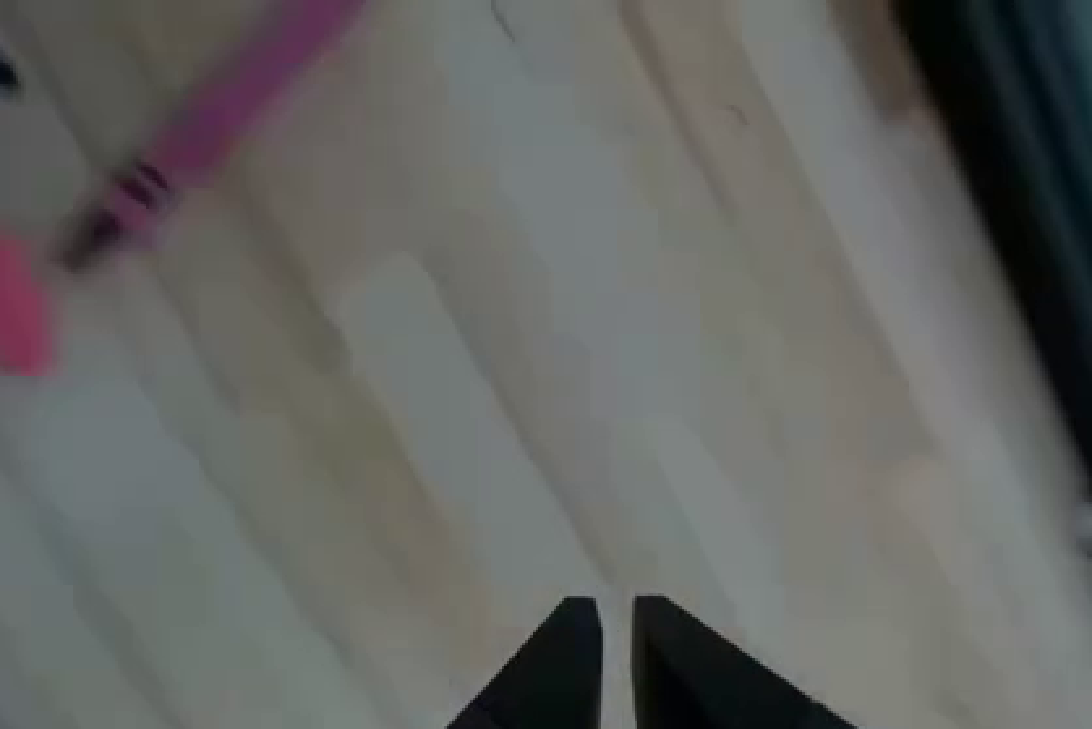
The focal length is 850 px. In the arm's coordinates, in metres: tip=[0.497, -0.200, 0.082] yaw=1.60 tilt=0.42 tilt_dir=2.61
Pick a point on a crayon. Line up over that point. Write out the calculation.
Crayon: at (220, 118)
Where the gripper would land: (504, 555)
Gap right in the image ≈ -0.059 m
Gap up in the image ≈ 0.088 m
Image right, in the arm's axes = (cos(yaw), sin(yaw)) = (cos(1.60), sin(1.60)) = (-0.029, 1.000)
Image up, in the arm's axes = (-sin(yaw), cos(yaw)) = (-1.000, -0.029)
Move = gap right * image right + gap up * image up = -0.059 * (-0.029, 1.000) + 0.088 * (-1.000, -0.029) = (-0.086, -0.062) m
Goal = tip + move = (0.497, -0.200) + (-0.086, -0.062) = (0.411, -0.262) m
Distance to move = sqrt((-0.086)^2 + (-0.062)^2) = 0.106 m
Already lined up (within 0.02 m)? 0.106 >= 0.02, so no
